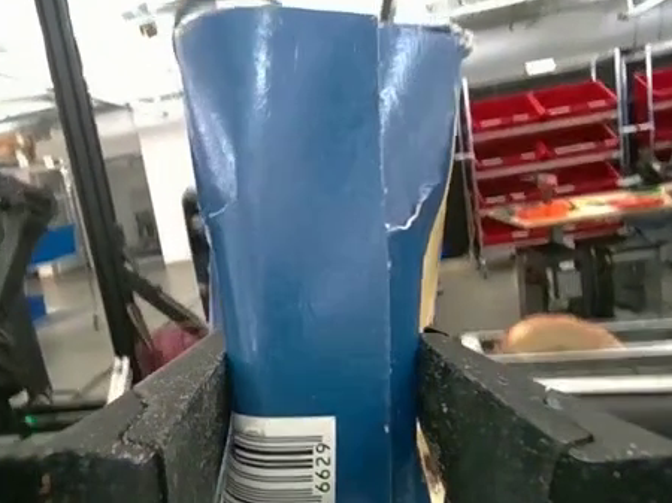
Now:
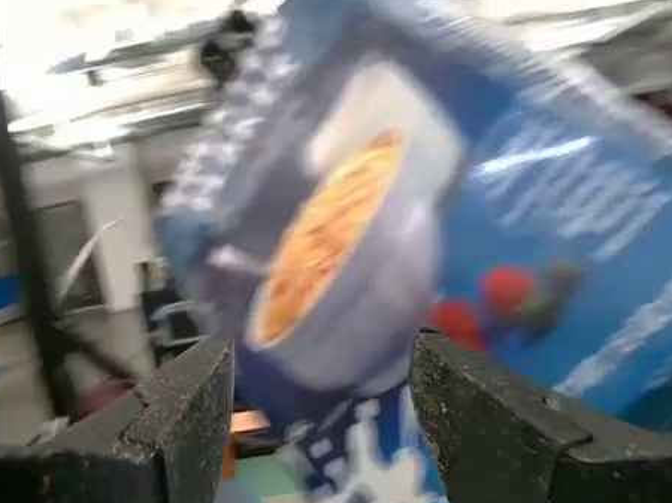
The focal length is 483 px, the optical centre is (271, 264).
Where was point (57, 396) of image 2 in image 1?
[116, 341]
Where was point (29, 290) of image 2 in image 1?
[92, 240]
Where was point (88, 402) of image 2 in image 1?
[149, 344]
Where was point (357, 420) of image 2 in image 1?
hidden
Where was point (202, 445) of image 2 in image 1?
on the gripper
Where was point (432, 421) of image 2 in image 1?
on the gripper
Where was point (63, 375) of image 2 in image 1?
[126, 319]
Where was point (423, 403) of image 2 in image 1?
on the gripper
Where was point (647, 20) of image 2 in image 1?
out of view
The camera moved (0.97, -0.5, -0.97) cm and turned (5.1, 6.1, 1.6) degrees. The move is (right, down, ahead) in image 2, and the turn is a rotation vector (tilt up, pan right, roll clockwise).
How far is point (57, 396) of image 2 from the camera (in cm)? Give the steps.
In image 1: (116, 341)
Lens distortion: small
Without the rotation = (116, 341) rotated by (-5.1, -6.1, -1.6) degrees = (56, 395)
Disparity in x = 56 - 57 = -1 px, too small to triangulate
Depth ≈ 63.5 cm
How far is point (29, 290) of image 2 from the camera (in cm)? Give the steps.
In image 1: (92, 240)
Lens distortion: small
Without the rotation = (92, 240) rotated by (-5.1, -6.1, -1.6) degrees = (31, 289)
Disparity in x = 31 - 29 = 2 px, too small to triangulate
Depth ≈ 63.2 cm
